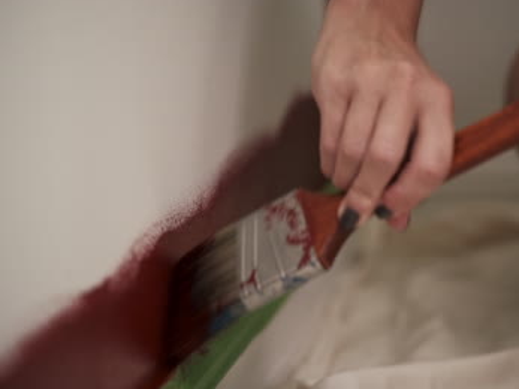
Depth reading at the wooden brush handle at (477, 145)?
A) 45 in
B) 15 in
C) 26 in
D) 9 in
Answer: C)
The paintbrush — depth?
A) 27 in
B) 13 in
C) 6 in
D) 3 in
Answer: A)
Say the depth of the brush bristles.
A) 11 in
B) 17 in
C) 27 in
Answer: C)
